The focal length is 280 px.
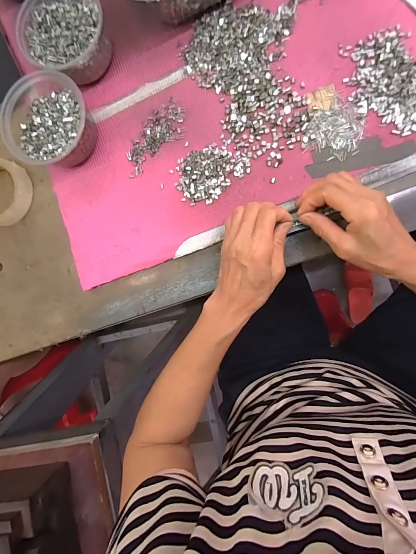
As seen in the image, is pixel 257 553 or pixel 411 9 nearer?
pixel 257 553

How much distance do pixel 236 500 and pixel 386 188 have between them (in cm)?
36.4

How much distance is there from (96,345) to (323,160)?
3.078 ft

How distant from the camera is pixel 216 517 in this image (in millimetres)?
229

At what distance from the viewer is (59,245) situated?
0.41m

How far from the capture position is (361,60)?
31.6 cm

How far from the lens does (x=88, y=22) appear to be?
1.078 feet

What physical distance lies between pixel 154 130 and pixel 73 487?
22.01 inches

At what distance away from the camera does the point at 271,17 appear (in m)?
0.33

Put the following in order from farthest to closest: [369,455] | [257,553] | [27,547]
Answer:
[27,547] → [369,455] → [257,553]

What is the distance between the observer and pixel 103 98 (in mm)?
387

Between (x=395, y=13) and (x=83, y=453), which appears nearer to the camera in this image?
(x=395, y=13)

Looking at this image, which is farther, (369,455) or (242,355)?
(242,355)

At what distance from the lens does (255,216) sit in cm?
29.4

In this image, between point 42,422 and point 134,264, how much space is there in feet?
1.81

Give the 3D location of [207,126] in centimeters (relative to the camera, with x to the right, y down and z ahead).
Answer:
(-0.1, -20.1, 35.9)

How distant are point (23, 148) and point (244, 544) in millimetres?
469

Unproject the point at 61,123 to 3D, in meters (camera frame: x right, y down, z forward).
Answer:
(-0.196, -0.208, 0.368)

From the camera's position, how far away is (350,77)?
32.0 cm

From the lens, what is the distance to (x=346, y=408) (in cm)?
33.9

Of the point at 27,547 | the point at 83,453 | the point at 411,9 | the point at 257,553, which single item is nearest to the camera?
the point at 257,553

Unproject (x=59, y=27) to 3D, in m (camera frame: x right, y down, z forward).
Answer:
(-0.194, -0.328, 0.352)

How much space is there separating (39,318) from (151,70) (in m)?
0.39
